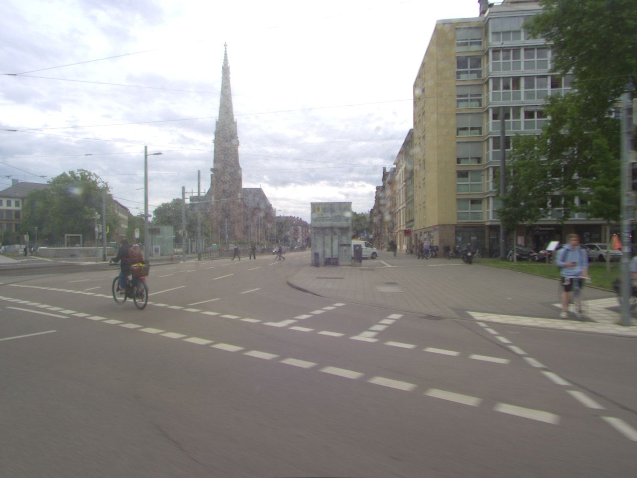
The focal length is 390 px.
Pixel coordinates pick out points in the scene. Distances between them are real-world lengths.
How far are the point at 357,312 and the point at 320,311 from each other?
895 millimetres

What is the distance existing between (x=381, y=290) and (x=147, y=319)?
8052mm

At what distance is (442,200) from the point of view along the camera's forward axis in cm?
3904

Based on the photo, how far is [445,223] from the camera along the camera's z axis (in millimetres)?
38977

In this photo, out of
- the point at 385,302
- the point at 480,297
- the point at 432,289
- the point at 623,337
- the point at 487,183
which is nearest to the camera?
the point at 623,337

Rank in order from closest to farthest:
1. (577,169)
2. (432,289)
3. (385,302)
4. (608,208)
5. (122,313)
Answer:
(122,313), (385,302), (432,289), (608,208), (577,169)

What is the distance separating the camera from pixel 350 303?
36.8 feet

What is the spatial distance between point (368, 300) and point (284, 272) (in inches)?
442

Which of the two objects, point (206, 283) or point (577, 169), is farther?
point (577, 169)

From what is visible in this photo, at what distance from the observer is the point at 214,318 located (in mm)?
8412

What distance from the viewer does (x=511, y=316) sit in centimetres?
904

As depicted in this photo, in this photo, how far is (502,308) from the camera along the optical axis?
393 inches

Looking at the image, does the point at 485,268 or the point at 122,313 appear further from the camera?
the point at 485,268

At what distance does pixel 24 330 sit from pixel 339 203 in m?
21.6

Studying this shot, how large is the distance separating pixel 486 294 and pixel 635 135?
5836 mm

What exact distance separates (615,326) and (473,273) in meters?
11.5

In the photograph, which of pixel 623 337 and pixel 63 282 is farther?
pixel 63 282

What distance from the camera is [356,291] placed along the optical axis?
1352 cm

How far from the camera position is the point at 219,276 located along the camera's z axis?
63.9 ft

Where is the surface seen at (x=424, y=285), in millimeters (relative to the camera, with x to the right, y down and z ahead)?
(4063, 1729, 14946)

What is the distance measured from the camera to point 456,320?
8856 mm

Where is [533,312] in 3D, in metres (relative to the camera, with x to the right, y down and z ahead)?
(5.13, 1.70, 9.35)

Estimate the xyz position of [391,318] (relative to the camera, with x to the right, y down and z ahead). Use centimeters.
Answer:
(165, 173, 882)
